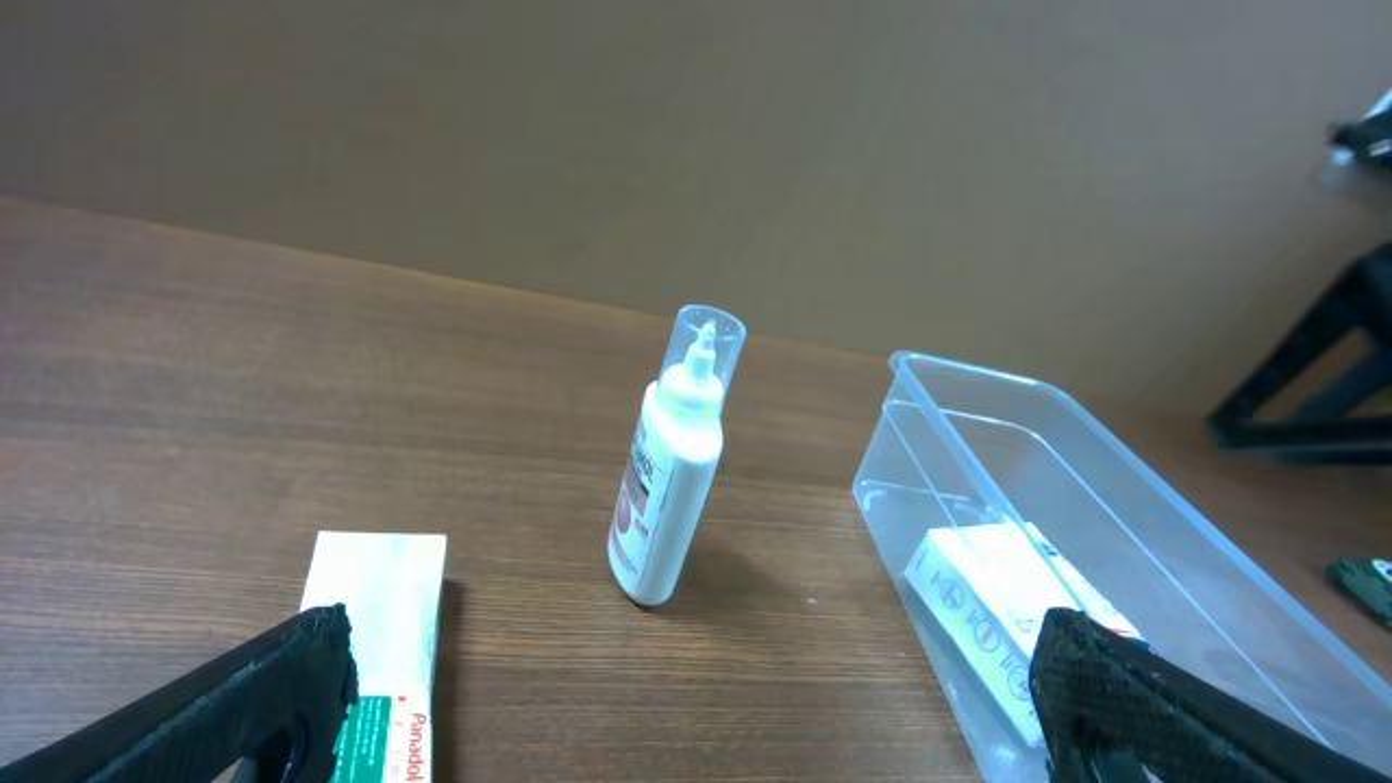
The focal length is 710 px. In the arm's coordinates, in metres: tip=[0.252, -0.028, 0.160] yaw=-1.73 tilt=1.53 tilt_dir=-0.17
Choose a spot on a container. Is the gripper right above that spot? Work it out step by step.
Container: pixel (1253, 651)
Spot straight below the gripper: below the picture
Gap right in the picture ~ 0.291 m
Gap up in the picture ~ 0.153 m
Picture right, in the arm's axes = (cos(yaw), sin(yaw)) = (cos(-1.73), sin(-1.73)) = (-0.159, -0.987)
Picture up, in the arm's axes = (-sin(yaw), cos(yaw)) = (0.987, -0.159)
Move = gap right * picture right + gap up * picture up = 0.291 * (-0.159, -0.987) + 0.153 * (0.987, -0.159) = (0.105, -0.312) m
Target = tip + move = (0.252, -0.028) + (0.105, -0.312) = (0.357, -0.340) m
Length of the move = sqrt(0.105**2 + (-0.312)**2) = 0.329 m
Lined up (within 0.02 m)? 0.329 >= 0.02, so no
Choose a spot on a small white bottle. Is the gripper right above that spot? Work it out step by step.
Small white bottle: pixel (679, 438)
Spot straight below the gripper: below the picture
Gap right in the picture ~ 0.015 m
Gap up in the picture ~ 0.177 m
Picture right, in the arm's axes = (cos(yaw), sin(yaw)) = (cos(-1.73), sin(-1.73)) = (-0.159, -0.987)
Picture up, in the arm's axes = (-sin(yaw), cos(yaw)) = (0.987, -0.159)
Move = gap right * picture right + gap up * picture up = 0.015 * (-0.159, -0.987) + 0.177 * (0.987, -0.159) = (0.172, -0.043) m
Target = tip + move = (0.252, -0.028) + (0.172, -0.043) = (0.424, -0.071) m
Length of the move = sqrt(0.172**2 + (-0.043)**2) = 0.177 m
Lined up (within 0.02 m)? 0.177 >= 0.02, so no
